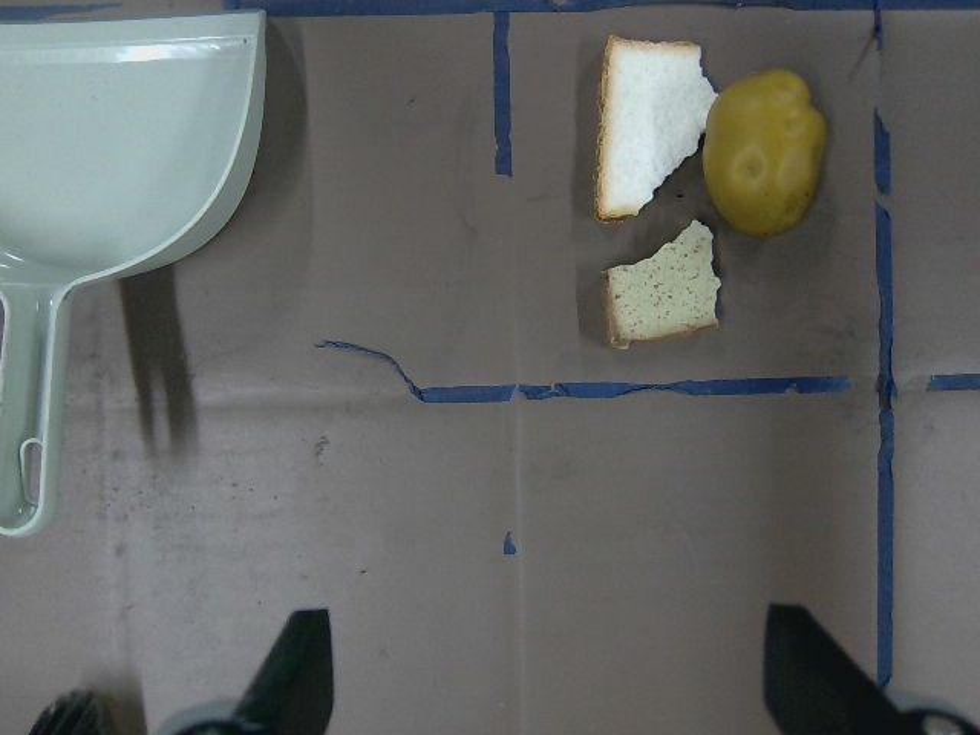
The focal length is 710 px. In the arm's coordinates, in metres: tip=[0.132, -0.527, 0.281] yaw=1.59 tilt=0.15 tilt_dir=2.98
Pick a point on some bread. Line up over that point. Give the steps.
Bread: pixel (654, 95)
Where the gripper would land: (502, 476)
Offset right in the image ≈ 0.094 m
Offset up in the image ≈ 0.226 m
Image right, in the arm's axes = (cos(yaw), sin(yaw)) = (cos(1.59), sin(1.59)) = (-0.019, 1.000)
Image up, in the arm's axes = (-sin(yaw), cos(yaw)) = (-1.000, -0.019)
Move = offset right × image right + offset up × image up = 0.094 × (-0.019, 1.000) + 0.226 × (-1.000, -0.019) = (-0.228, 0.090) m
Target = tip + move = (0.132, -0.527) + (-0.228, 0.090) = (-0.096, -0.437) m
Distance to move = √((-0.228)² + 0.090²) = 0.245 m
Lined up to begin with (within 0.02 m)? 0.245 ≥ 0.02, so no
